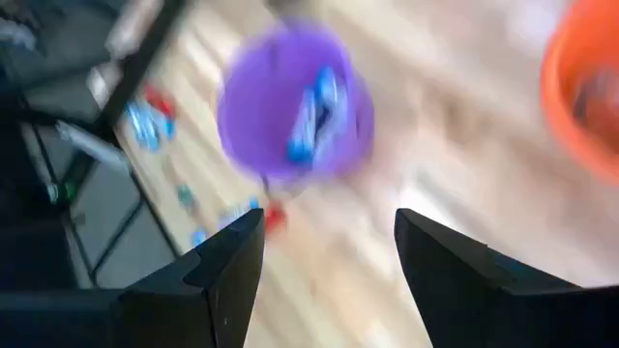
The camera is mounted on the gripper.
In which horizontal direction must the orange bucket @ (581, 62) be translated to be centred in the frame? Left.
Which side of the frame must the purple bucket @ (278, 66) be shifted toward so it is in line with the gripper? Right.
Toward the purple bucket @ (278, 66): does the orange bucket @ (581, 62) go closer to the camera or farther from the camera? Farther.
